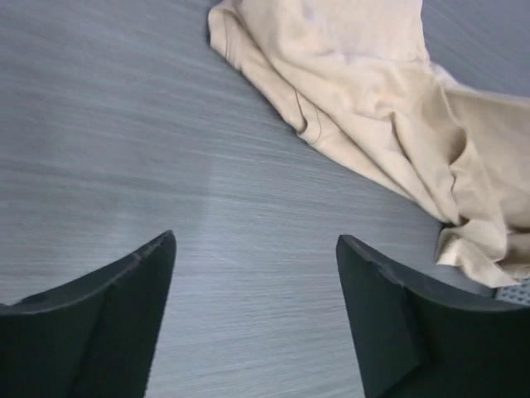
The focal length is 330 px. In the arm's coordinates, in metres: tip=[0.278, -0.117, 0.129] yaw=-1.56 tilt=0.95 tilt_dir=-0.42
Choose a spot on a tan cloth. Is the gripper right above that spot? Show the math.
Tan cloth: at (344, 70)
Spot straight below the gripper: (180, 217)
Offset right in the picture ≈ 0.133 m
Offset up in the picture ≈ 0.127 m
Picture right, in the arm's axes = (cos(yaw), sin(yaw)) = (cos(-1.56), sin(-1.56)) = (0.011, -1.000)
Picture up, in the arm's axes = (-sin(yaw), cos(yaw)) = (1.000, 0.011)
Move = offset right × picture right + offset up × picture up = 0.133 × (0.011, -1.000) + 0.127 × (1.000, 0.011) = (0.128, -0.132) m
Goal = tip + move = (0.278, -0.117) + (0.128, -0.132) = (0.406, -0.249) m
Length of the move = √(0.128² + (-0.132)²) = 0.184 m
Lined up (within 0.02 m)? 0.184 ≥ 0.02, so no
